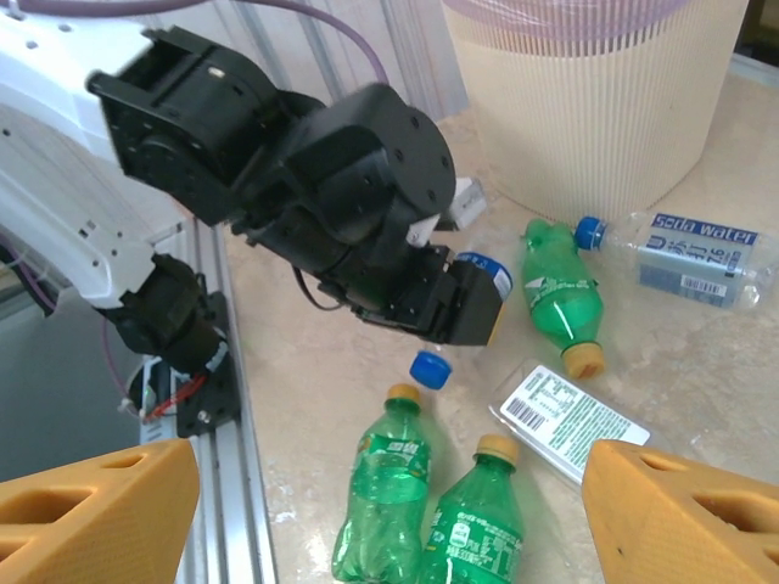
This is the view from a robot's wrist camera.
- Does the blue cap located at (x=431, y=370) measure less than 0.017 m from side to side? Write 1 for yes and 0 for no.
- 0
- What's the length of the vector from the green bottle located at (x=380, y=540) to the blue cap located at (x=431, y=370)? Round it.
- 0.13 m
